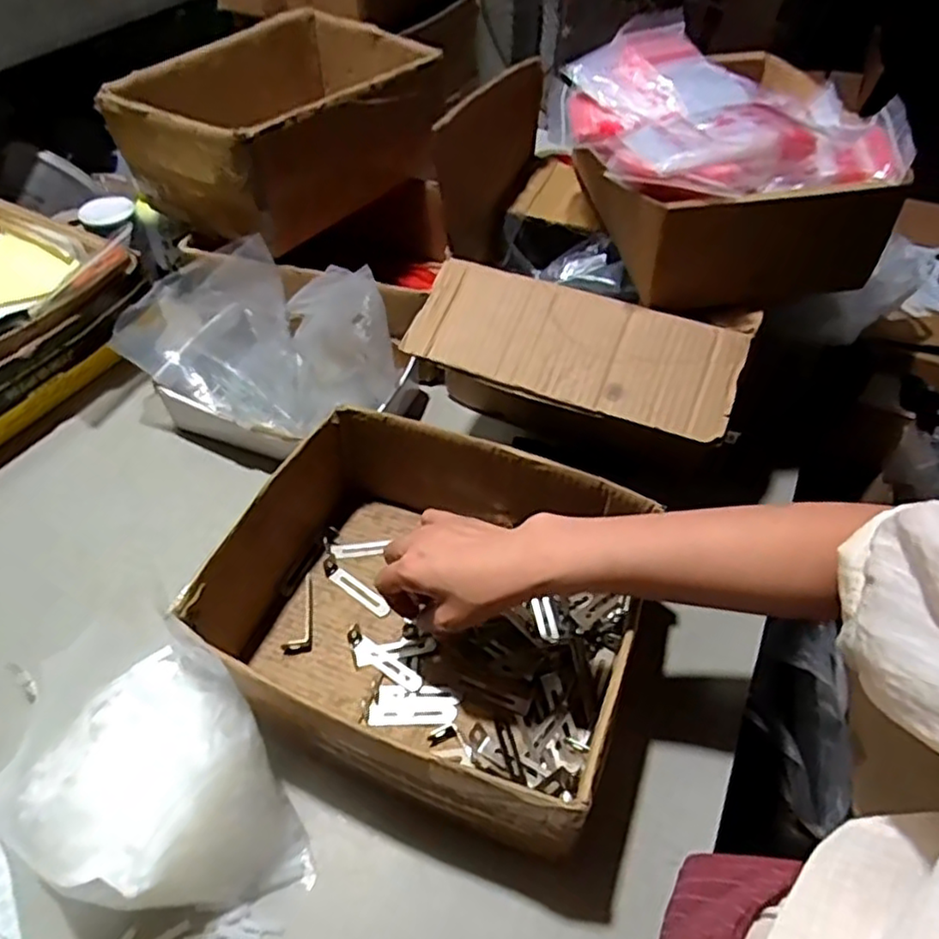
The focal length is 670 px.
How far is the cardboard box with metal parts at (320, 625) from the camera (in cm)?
55.6
